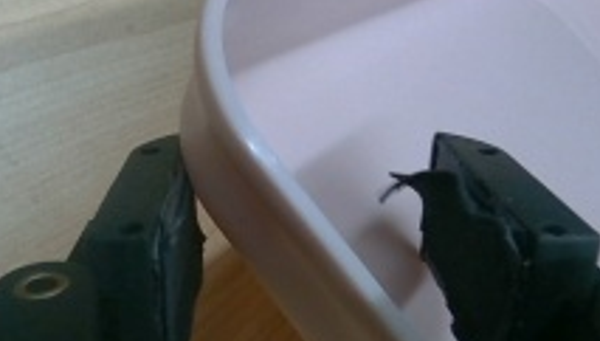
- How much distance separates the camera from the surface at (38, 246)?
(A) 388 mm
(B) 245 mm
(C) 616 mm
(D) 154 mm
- D
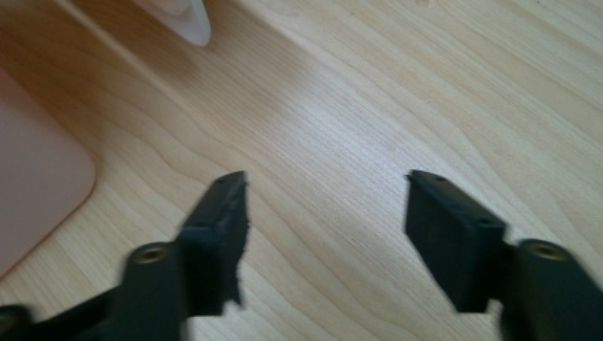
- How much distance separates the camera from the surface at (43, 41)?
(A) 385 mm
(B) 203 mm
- B
